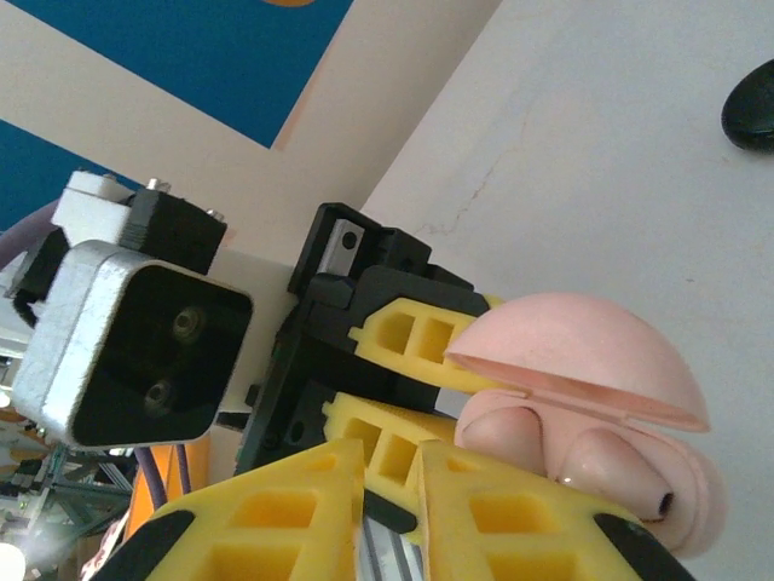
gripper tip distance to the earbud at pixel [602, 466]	3.9 cm
